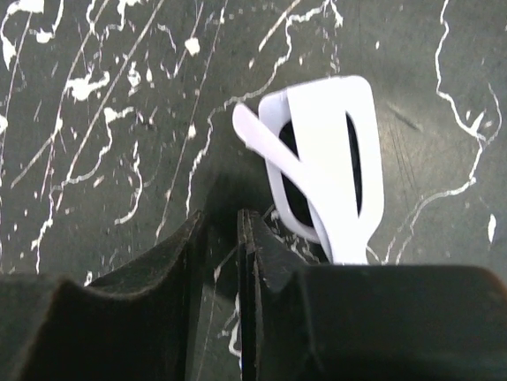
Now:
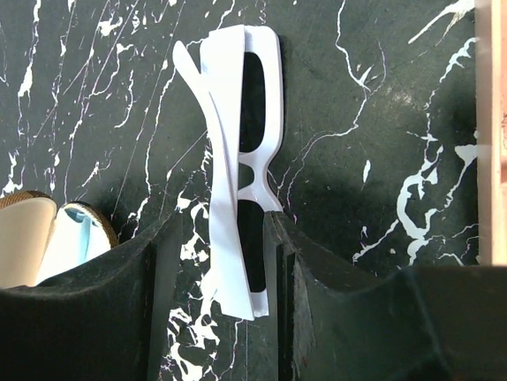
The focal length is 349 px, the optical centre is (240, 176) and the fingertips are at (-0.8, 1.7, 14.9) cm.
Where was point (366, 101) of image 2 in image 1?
[481, 151]
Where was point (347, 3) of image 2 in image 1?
[445, 43]
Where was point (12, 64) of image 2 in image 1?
out of view
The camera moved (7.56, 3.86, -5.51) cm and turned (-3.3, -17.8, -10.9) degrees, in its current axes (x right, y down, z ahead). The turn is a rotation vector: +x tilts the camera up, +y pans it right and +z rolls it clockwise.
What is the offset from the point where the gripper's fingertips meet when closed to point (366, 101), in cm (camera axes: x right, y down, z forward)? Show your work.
Same point in image 1: (481, 151)
Lens distortion: small
With the camera's turn undone = (481, 151) rotated by (3.3, 17.8, 10.9) degrees = (697, 194)
Shift in x = 697 - 366 = 331 px
Pixels from centre = 697 - 240 = 457 px
Depth = (focal length × move right - pixels from centre × move ahead) / shift = (349 × 7.56 - 457 × (-5.51)) / 331 = (2638.44 - (-2518.07)) / 331 = 5156.51 / 331 = 15.6 cm
Right of the camera = (x - centre x) × depth / focal length = (366 - 240) × 15.6 / 349 = 5.6 cm
Down from the camera = (y - centre y) × depth / focal length = (101 - 176) × 15.6 / 349 = -3.4 cm
From the fingertips = (right, down, depth) - fingertips = (5.6, -3.4, 15.6) - (-0.8, 1.7, 14.9) = (6.4, -5.1, 0.7) cm
Between the fingers? no
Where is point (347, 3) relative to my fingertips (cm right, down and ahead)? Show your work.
Same point in image 1: (445, 43)
Lens distortion: small
With the camera's turn undone = (445, 43) rotated by (3.3, 17.8, 10.9) degrees = (675, 41)
Shift in x = 675 - 347 = 328 px
Pixels from centre = 675 - 240 = 435 px
Depth = (focal length × move right - pixels from centre × move ahead) / shift = (349 × 7.56 - 435 × (-5.51)) / 328 = (2638.44 - (-2396.85)) / 328 = 5035.29 / 328 = 15.4 cm
Right of the camera = (x - centre x) × depth / focal length = (347 - 240) × 15.4 / 349 = 4.7 cm
Down from the camera = (y - centre y) × depth / focal length = (3 - 176) × 15.4 / 349 = -7.6 cm
From the fingertips = (right, down, depth) - fingertips = (4.7, -7.6, 15.4) - (-0.8, 1.7, 14.9) = (5.5, -9.3, 0.5) cm
Between the fingers? no
